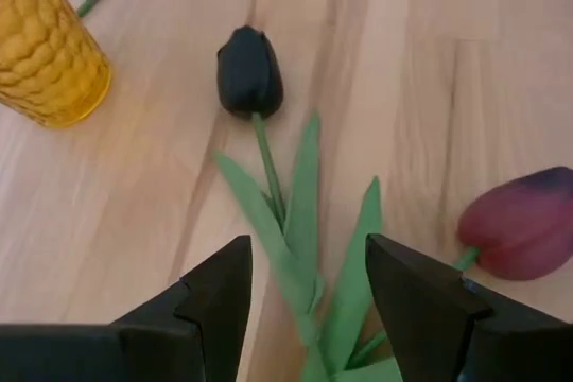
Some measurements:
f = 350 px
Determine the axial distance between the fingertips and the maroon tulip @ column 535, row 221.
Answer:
0.010 m
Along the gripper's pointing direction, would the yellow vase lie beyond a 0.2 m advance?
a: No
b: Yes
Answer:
a
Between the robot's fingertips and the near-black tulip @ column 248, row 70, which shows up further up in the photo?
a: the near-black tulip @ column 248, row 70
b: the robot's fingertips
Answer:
a
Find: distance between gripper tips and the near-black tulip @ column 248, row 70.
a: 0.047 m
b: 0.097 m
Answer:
b
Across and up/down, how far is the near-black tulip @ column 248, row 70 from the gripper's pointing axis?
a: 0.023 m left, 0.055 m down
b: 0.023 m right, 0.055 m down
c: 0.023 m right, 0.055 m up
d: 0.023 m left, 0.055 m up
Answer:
d
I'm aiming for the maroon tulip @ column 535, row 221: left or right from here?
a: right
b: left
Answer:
a
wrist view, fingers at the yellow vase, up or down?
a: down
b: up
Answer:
b
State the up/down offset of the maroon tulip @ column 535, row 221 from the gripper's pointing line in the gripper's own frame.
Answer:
0.007 m up
